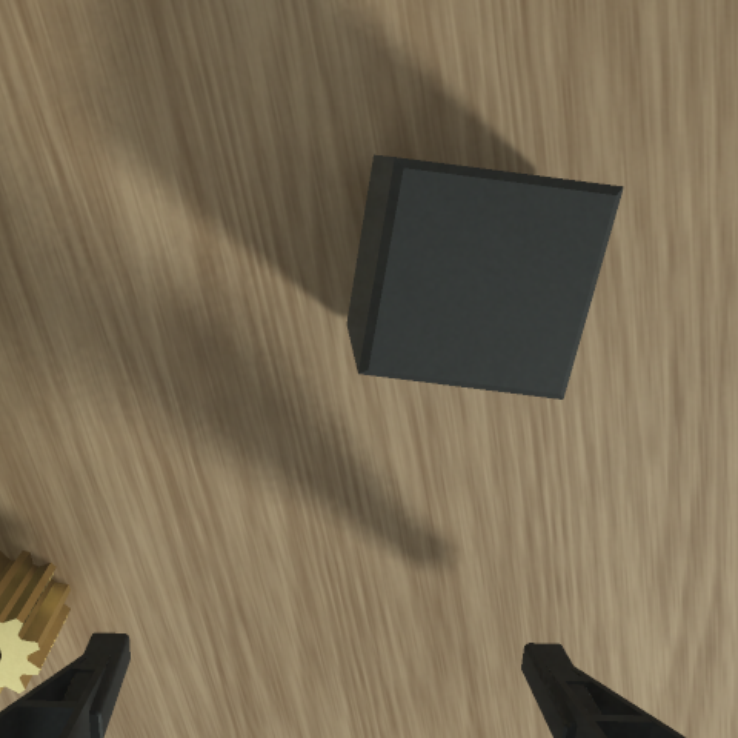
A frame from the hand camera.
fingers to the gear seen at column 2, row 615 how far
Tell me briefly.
Right now, the gear seen at column 2, row 615 is 7.6 cm from the gripper tips.
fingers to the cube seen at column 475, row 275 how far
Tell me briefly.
Right now, the cube seen at column 475, row 275 is 9.7 cm from the gripper tips.
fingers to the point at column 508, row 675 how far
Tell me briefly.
Right now, the point at column 508, row 675 is 5.7 cm from the gripper tips.
